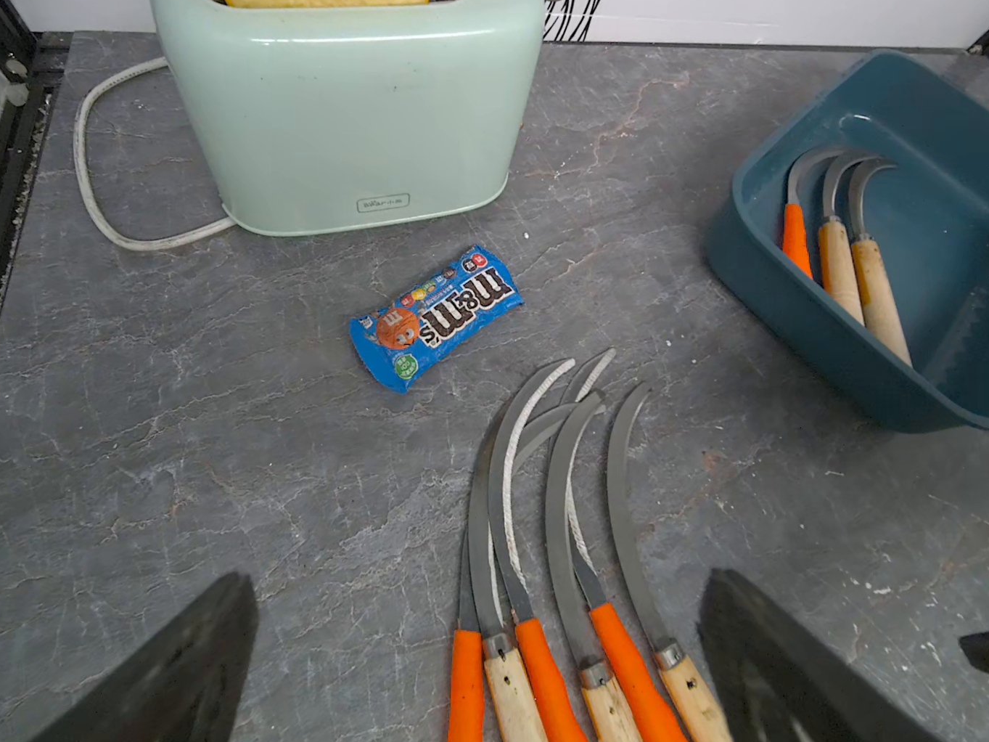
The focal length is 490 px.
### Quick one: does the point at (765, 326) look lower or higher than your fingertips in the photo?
Higher.

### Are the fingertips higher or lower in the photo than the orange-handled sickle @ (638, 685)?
Higher.

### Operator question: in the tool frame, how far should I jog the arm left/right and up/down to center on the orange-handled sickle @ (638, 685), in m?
0.091 to the right and 0.210 down

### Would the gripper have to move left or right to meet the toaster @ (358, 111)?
left

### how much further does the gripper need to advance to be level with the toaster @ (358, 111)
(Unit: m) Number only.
0.241

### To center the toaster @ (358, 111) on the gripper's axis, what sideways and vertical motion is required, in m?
0.069 to the left and 0.058 up

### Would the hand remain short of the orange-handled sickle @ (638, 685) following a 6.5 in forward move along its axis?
Nope.

